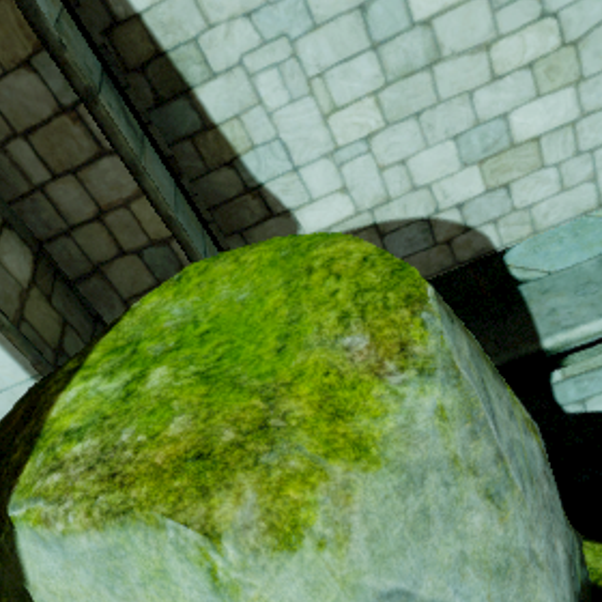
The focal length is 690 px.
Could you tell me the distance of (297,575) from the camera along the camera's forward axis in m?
2.14

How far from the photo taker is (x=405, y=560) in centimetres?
231

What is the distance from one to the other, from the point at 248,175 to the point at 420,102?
4.80 ft

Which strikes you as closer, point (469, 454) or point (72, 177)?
point (469, 454)

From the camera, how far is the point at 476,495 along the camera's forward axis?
101 inches

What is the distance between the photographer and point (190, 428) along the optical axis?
234 centimetres

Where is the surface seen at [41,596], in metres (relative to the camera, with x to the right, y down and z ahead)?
(-0.94, 1.06, 2.44)

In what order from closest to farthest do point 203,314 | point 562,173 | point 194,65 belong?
point 203,314, point 194,65, point 562,173

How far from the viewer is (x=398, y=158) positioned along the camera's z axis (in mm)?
5713

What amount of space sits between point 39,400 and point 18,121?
7.33 ft

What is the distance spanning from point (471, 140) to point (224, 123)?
2024 millimetres

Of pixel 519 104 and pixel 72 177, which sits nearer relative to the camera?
pixel 72 177

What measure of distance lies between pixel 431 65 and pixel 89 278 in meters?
3.06

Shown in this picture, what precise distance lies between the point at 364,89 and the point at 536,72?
1327 mm

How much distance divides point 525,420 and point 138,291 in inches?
126

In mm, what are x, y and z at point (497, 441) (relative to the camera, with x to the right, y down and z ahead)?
(715, 516, 2681)

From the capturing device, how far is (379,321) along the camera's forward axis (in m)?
2.61

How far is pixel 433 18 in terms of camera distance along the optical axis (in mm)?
5023

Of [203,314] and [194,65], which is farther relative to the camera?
[194,65]

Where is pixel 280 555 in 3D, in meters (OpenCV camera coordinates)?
(-0.07, 0.77, 2.13)

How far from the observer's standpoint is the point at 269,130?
5.36m

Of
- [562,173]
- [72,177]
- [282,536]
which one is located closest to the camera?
[282,536]

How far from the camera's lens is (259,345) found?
8.74 ft
